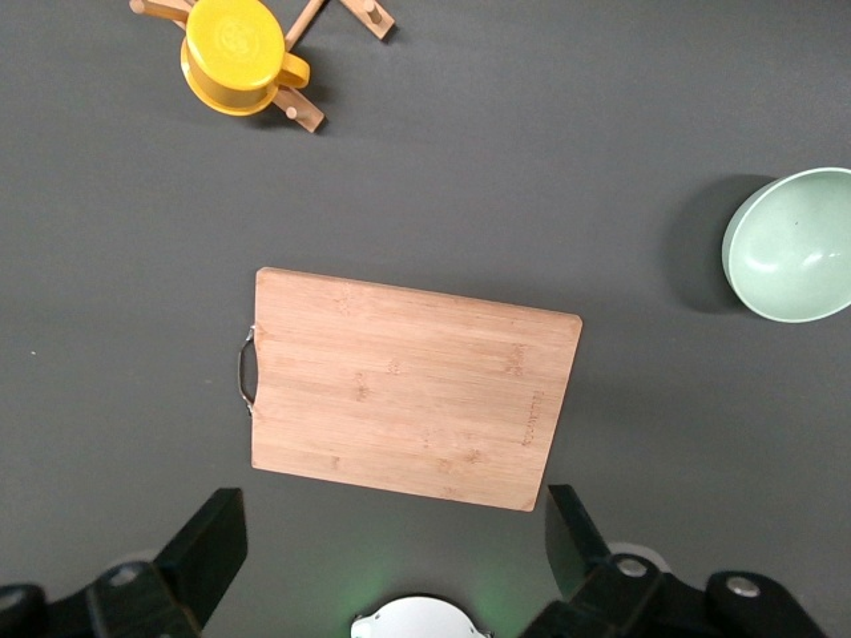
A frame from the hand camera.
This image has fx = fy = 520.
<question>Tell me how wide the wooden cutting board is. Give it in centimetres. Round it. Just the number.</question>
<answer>32</answer>
